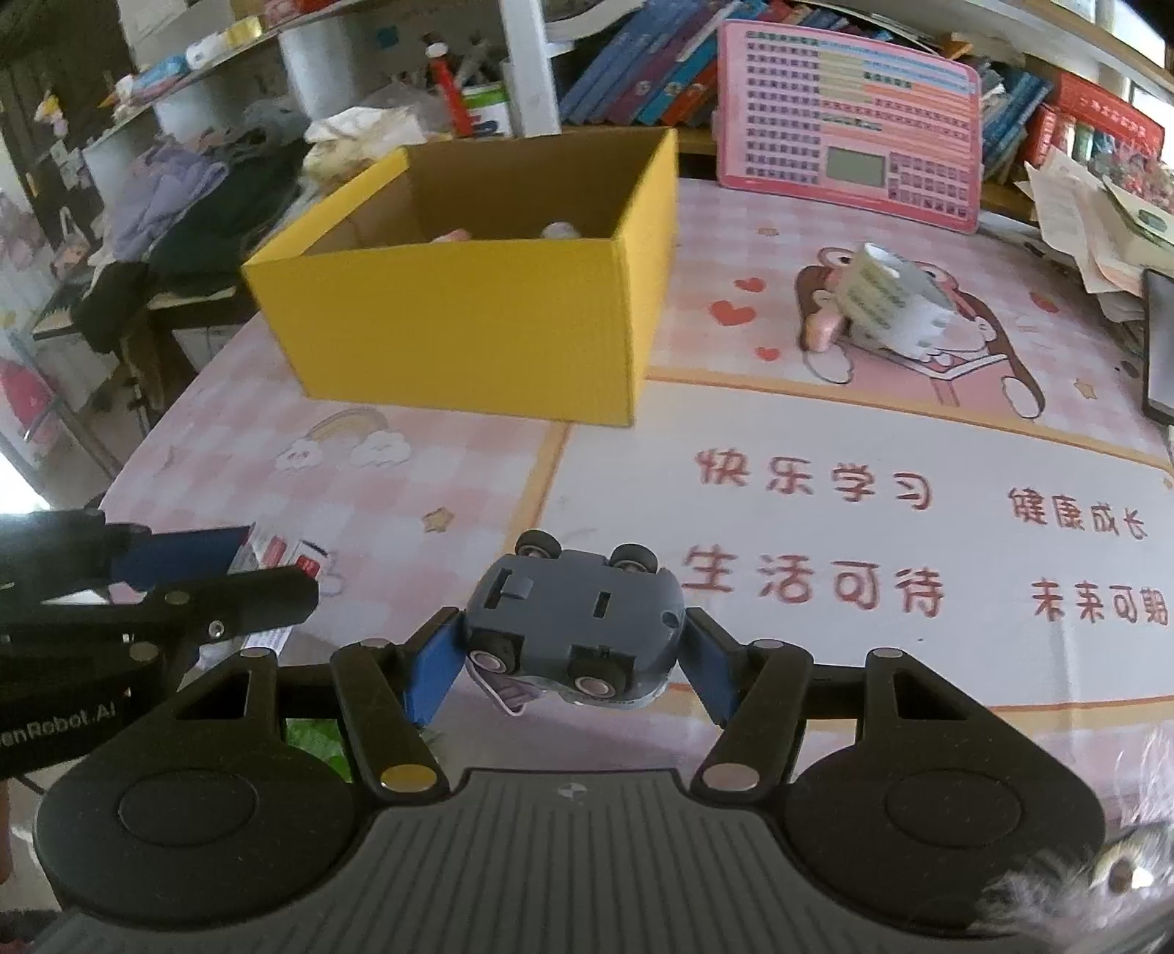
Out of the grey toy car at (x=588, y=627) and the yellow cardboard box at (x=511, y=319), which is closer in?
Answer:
the grey toy car
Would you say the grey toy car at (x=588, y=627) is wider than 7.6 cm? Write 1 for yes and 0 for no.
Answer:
0
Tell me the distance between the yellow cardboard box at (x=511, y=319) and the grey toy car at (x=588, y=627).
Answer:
roughly 189 mm
